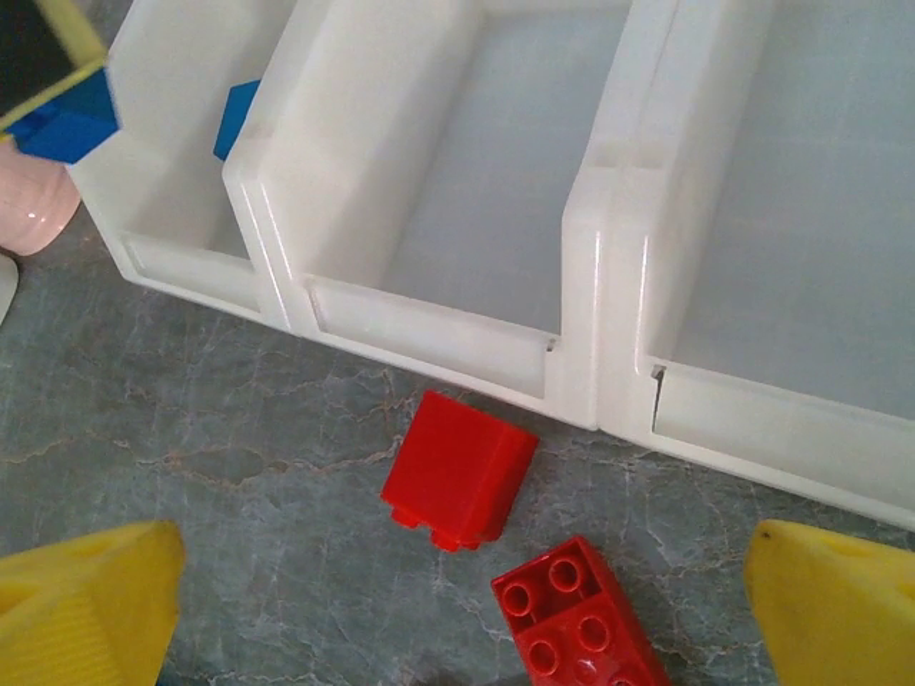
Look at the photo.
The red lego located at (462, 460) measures 41 millimeters across.
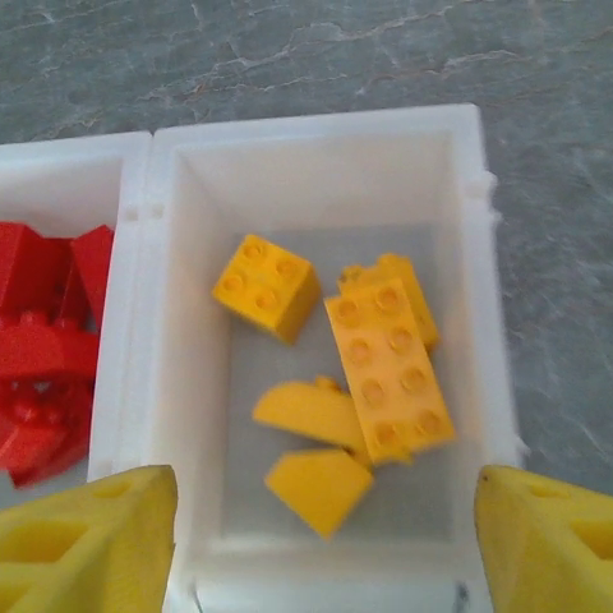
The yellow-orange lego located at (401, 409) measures 31 millimeters across.
